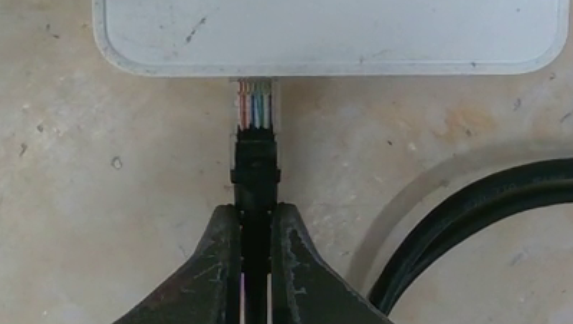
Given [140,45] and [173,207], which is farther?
[173,207]

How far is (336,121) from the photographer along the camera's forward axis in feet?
0.52

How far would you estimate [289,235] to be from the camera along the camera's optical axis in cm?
11.9

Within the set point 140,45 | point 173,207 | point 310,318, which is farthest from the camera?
point 173,207

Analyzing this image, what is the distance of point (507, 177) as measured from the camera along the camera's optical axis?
0.540 feet

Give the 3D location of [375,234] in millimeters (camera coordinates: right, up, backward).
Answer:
(23, -19, -165)

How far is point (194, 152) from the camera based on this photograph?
6.11 inches

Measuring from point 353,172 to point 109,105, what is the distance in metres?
0.06

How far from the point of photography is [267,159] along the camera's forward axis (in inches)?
5.53

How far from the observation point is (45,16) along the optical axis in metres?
0.14

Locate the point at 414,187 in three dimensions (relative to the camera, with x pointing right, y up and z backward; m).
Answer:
(0.033, -0.006, -0.164)

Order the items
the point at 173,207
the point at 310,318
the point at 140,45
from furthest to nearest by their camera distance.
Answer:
the point at 173,207 → the point at 140,45 → the point at 310,318

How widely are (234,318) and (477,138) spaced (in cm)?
10.3

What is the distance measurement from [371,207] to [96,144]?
0.07m

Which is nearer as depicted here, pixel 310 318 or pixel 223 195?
pixel 310 318

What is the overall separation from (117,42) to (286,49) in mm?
36

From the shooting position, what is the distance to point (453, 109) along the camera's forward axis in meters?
0.16

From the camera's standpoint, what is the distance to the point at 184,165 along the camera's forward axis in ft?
0.51

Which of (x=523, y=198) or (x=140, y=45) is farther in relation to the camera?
(x=523, y=198)

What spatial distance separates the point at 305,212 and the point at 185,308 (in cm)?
7.9

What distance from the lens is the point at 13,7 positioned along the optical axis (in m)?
0.14

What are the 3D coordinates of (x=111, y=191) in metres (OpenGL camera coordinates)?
(-0.044, -0.007, -0.155)

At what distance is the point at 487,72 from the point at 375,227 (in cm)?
5.1
